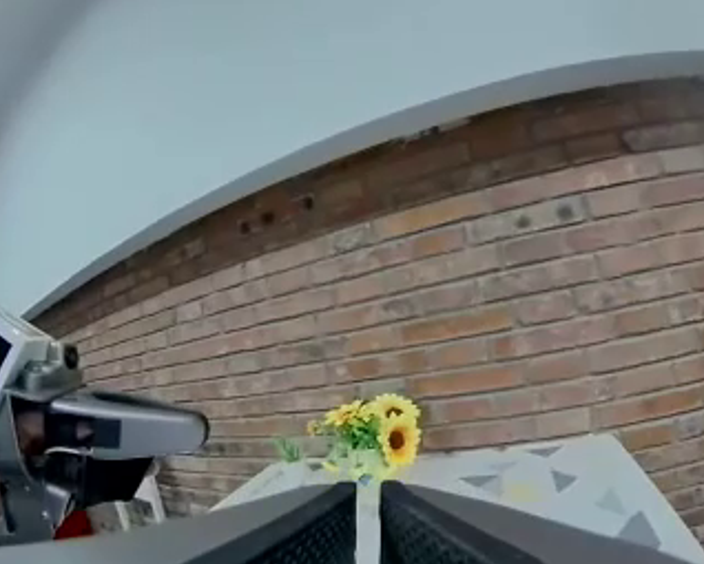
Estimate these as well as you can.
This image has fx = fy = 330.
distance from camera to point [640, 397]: 496 mm
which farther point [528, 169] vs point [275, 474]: point [275, 474]
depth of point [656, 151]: 509 mm
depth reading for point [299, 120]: 646 mm
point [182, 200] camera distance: 762 mm
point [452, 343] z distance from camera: 648 mm
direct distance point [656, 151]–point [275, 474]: 1093 mm
